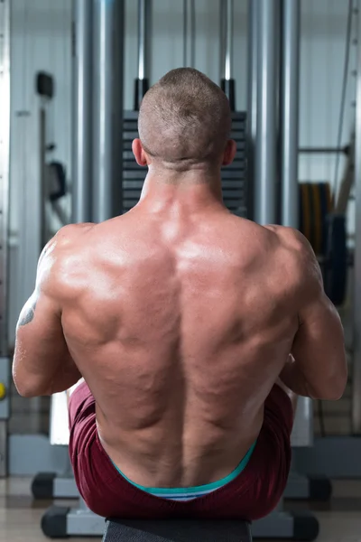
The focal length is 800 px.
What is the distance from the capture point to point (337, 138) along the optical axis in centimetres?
589

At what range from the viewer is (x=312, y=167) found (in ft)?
19.7

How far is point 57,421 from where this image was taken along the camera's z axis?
94.9 inches

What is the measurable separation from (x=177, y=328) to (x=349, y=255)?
203 centimetres

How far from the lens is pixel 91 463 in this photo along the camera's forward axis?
1.50 m

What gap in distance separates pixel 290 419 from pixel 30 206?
115 inches

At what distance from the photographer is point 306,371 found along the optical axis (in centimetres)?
145

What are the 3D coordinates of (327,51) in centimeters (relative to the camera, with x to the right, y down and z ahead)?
(108, -161, 588)

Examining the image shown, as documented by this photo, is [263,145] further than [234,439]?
Yes

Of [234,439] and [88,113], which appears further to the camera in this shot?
[88,113]

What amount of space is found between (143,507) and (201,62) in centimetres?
453

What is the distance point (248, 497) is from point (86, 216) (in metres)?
1.29

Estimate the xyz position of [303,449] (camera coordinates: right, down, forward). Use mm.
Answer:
(462, 668, 2996)

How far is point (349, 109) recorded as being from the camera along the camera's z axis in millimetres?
6203

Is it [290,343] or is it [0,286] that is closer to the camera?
[290,343]

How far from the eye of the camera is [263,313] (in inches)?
52.2

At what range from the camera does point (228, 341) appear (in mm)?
1337

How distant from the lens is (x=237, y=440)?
1.45 m

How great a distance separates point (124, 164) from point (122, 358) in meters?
1.32

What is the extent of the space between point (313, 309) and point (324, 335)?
0.19 ft

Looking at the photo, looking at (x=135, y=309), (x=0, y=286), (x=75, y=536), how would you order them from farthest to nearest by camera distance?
(x=0, y=286) > (x=75, y=536) > (x=135, y=309)

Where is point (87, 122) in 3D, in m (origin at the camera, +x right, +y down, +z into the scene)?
(-0.30, -0.47, 2.53)

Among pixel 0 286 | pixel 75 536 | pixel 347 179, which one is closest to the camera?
pixel 75 536
